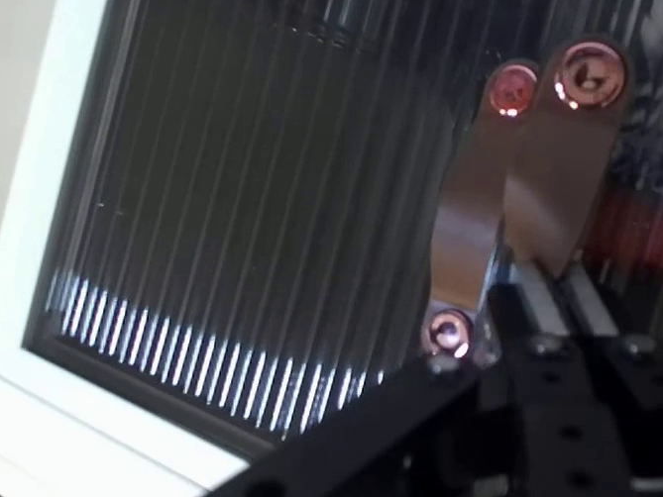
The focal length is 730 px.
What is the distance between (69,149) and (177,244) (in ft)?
0.246

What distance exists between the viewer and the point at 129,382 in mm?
303

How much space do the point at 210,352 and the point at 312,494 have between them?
0.200 meters

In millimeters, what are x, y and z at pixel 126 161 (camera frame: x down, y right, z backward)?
(-37, -86, -319)

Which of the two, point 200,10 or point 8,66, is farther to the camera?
point 8,66

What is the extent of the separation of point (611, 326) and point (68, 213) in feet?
0.849

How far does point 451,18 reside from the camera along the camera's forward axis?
0.249 meters

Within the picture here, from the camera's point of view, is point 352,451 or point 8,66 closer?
point 352,451

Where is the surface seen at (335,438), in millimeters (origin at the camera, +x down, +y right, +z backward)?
(26, 1, -103)

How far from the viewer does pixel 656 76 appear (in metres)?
0.216

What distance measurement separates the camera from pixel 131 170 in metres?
0.317

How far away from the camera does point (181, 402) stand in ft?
0.951

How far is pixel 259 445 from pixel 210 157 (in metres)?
0.113

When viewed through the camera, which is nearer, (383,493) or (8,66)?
(383,493)

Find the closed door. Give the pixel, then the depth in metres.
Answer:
(274, 149), 0.281 metres

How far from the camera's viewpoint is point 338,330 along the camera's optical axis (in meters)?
0.260

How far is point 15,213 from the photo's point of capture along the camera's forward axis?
34.4 centimetres

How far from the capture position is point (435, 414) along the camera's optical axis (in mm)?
107
